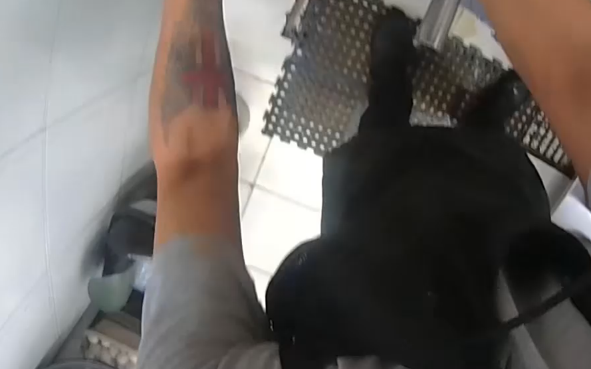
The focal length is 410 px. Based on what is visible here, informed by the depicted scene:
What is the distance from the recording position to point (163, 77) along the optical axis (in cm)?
35.7

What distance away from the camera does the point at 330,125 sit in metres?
1.428

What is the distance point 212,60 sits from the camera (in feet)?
1.220

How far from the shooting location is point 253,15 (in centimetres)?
129.4

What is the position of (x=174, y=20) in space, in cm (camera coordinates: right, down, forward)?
(-11.5, -15.3, 34.8)

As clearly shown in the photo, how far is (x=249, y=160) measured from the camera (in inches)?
60.59

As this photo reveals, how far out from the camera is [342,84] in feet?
4.427

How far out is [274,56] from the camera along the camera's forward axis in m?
1.341

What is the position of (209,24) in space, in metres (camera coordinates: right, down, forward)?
(-0.085, -0.153, 0.365)

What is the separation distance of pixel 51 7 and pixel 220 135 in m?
0.485

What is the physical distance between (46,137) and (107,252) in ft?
1.955

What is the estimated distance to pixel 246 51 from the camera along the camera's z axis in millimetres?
1368

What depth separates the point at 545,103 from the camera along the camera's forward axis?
277mm

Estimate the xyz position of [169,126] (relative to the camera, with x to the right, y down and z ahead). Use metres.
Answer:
(-0.117, -0.054, 0.360)
